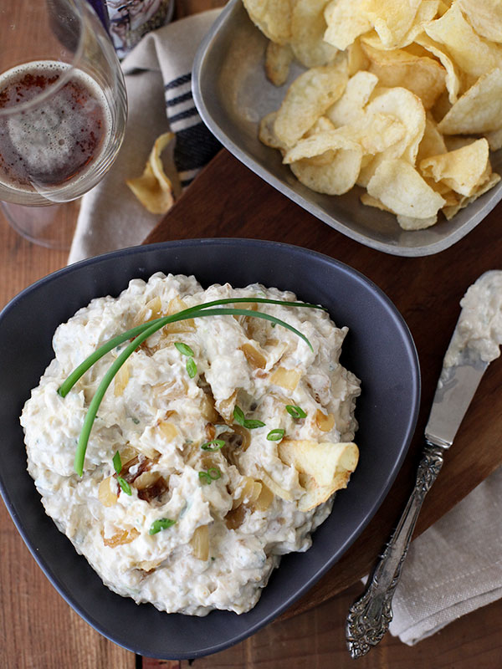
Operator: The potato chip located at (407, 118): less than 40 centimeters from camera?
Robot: no
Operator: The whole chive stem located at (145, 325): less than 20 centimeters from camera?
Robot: no
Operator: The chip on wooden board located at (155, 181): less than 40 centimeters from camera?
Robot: no
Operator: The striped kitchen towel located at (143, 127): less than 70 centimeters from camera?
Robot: yes
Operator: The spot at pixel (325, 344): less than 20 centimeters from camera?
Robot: no
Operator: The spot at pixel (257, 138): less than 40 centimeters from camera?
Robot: no
